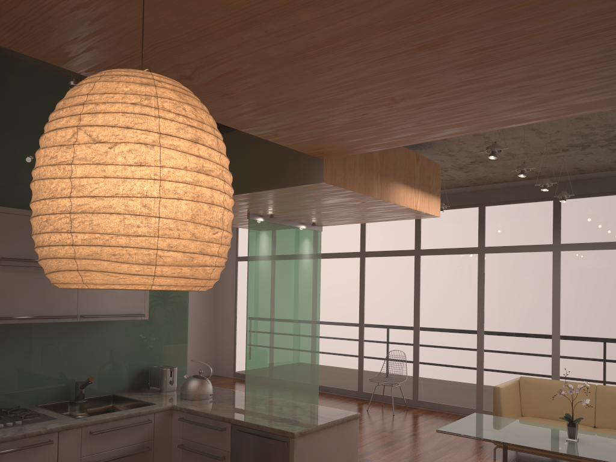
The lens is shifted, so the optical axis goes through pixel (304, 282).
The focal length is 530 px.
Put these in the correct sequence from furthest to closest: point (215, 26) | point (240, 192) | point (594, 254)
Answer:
1. point (594, 254)
2. point (240, 192)
3. point (215, 26)

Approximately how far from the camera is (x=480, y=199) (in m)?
7.76

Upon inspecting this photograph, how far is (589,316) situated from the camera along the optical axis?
22.5 feet

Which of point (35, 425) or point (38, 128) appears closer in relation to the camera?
point (35, 425)

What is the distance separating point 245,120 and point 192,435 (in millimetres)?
2247

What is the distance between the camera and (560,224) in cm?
711

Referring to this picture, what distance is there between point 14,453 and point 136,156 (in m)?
2.87

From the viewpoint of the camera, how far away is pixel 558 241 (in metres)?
7.12

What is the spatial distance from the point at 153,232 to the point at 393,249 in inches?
312

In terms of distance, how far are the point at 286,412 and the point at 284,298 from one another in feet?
8.09

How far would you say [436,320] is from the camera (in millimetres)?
8175

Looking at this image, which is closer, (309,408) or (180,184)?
(180,184)

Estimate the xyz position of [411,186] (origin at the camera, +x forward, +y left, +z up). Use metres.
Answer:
(5.24, -1.06, 0.94)

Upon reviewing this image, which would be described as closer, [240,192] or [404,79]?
[404,79]

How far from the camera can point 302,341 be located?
646 centimetres

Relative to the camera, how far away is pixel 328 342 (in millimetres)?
9422

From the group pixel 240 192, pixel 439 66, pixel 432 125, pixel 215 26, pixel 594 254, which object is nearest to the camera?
pixel 215 26

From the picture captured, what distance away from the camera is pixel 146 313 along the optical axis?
13.8 ft

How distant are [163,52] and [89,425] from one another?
2.41 metres

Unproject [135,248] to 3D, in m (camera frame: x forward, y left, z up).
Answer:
(0.96, 0.30, 0.06)

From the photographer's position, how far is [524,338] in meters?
7.36

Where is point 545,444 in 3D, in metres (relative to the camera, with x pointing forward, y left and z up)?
(4.36, -1.98, -1.33)

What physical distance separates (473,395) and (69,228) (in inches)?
300
